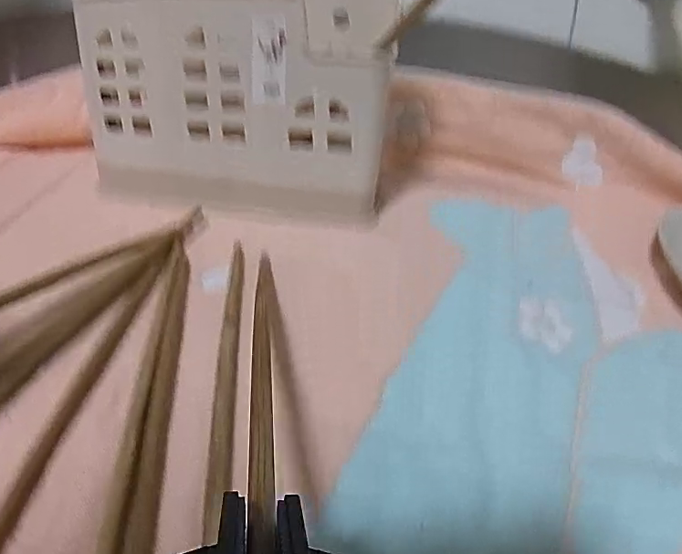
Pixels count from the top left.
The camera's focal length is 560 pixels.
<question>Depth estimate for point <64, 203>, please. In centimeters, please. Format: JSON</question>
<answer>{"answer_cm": 34.6}</answer>
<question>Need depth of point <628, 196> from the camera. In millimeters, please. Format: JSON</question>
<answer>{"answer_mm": 413}</answer>
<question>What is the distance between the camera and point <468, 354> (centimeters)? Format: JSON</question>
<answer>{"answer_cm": 26.0}</answer>
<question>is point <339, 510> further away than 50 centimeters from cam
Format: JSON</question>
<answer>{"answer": false}</answer>
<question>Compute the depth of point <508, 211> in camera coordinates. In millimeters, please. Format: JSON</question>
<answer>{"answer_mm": 392}</answer>
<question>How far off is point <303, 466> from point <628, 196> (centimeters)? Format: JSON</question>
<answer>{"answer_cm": 35.8}</answer>
